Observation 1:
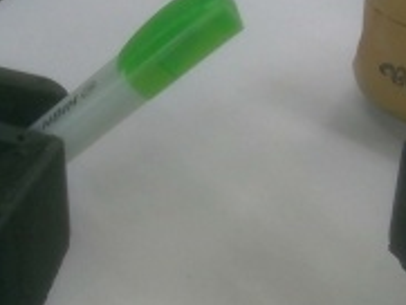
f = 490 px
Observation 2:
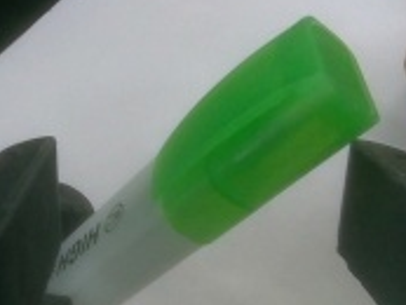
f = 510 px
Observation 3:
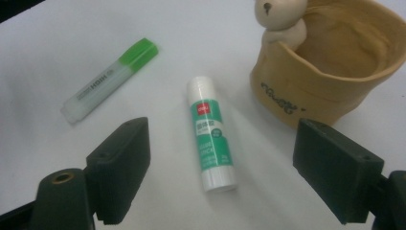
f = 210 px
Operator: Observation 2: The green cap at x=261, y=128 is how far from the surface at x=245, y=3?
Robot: Somewhere around 28.3 cm.
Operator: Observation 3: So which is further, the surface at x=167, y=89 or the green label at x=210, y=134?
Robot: The surface at x=167, y=89, it's more distant.
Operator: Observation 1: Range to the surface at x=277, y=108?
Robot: About 25.6 cm.
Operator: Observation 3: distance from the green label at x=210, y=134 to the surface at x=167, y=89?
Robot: About 8.4 cm apart.
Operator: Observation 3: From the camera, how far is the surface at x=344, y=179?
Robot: Roughly 6.9 cm from the viewpoint.
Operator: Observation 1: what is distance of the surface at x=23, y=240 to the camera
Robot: Approximately 7.4 cm.
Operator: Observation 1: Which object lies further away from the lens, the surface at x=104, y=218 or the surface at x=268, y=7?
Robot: The surface at x=268, y=7 is further.
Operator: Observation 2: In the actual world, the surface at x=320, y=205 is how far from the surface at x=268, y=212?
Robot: Looks like 2.2 cm.
